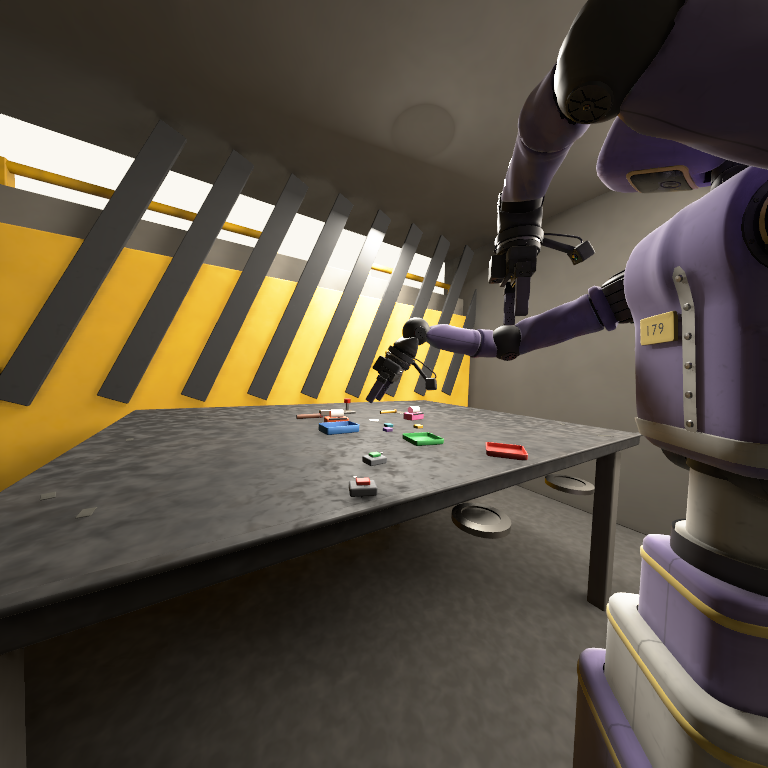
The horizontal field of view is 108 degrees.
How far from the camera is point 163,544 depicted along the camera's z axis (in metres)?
0.345

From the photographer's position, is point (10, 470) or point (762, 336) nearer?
point (762, 336)

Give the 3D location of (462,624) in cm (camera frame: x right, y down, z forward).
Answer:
(31.6, 96.9, 111.3)

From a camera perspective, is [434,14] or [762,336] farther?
[434,14]

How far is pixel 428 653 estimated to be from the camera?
993 mm

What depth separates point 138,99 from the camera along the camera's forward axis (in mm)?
1408

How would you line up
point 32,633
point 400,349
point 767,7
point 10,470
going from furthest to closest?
point 10,470
point 400,349
point 32,633
point 767,7

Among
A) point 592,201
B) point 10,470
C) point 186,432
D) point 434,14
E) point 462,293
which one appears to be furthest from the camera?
point 462,293

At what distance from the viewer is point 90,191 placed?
153.0cm

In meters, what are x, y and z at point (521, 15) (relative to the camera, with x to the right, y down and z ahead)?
(0.513, -1.374, 1.030)

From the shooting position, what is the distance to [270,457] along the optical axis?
69.6 cm

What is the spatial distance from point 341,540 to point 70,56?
2.285 meters

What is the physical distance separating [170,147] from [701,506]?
96.83 inches

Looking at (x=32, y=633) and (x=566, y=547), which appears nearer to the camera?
(x=32, y=633)

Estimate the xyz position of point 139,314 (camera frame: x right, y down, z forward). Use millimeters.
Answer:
(-1335, -380, 1508)

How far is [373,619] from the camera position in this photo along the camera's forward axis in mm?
1122

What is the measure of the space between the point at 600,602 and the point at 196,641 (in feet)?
5.372

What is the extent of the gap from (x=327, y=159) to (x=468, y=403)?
8.001 ft

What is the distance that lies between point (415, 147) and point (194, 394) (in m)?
1.977

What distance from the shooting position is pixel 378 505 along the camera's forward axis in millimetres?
455

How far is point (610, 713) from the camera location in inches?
16.05

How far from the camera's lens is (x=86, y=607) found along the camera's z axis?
0.282m

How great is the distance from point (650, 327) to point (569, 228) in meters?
2.388
